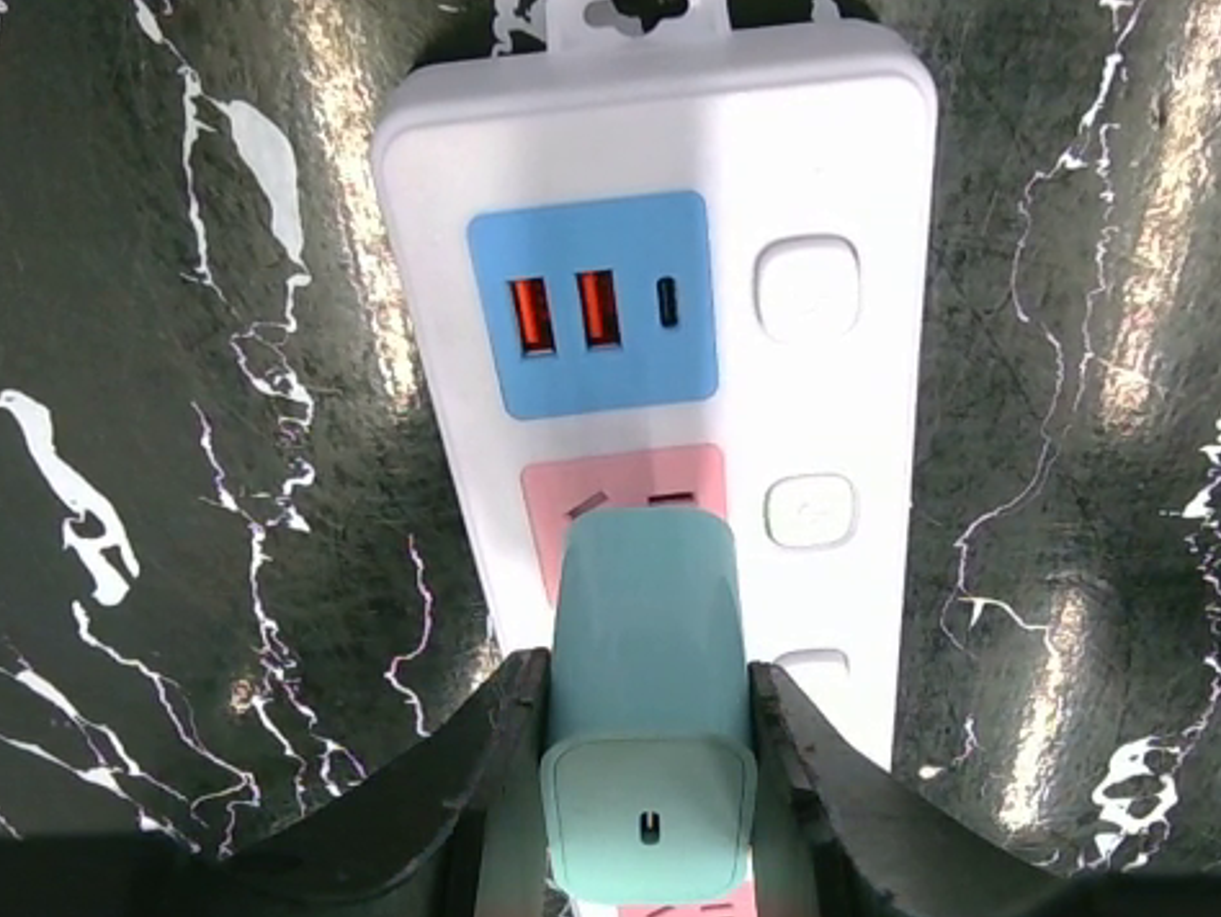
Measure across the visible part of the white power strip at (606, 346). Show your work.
Actual size ≈ 7.8 cm
Endpoints: (418, 333), (916, 369)
Size in the image = √((916 - 418)² + (369 - 333)²) = 499 px
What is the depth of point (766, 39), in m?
0.140
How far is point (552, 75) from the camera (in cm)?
13.6
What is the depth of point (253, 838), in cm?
26.9
